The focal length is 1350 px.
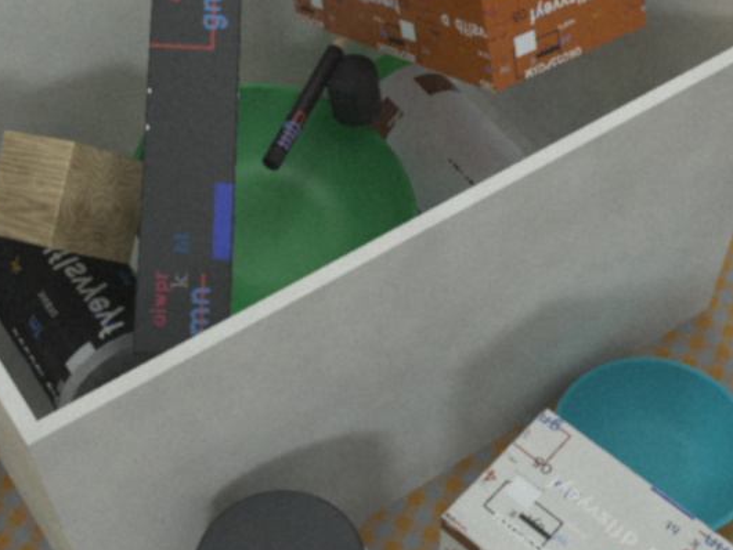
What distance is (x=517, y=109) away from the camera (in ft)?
2.77

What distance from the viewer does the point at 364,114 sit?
0.72 meters

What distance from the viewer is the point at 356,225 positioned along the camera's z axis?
731 mm

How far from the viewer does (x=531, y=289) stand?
24.63 inches

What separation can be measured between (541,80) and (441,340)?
255 millimetres

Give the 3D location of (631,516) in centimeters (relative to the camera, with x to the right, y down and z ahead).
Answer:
(10.2, 9.3, 52.0)

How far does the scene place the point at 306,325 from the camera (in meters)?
0.53

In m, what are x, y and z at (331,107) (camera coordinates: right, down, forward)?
(-0.019, -0.090, 0.726)

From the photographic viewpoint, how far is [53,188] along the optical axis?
0.63m

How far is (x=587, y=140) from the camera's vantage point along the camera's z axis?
0.56 metres

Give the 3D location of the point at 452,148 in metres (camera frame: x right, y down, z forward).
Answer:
(0.049, -0.072, 0.762)

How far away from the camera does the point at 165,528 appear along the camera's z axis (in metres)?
0.58

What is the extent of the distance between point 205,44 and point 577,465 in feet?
0.79

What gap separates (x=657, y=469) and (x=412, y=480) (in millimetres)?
130

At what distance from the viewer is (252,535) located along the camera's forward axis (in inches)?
21.78
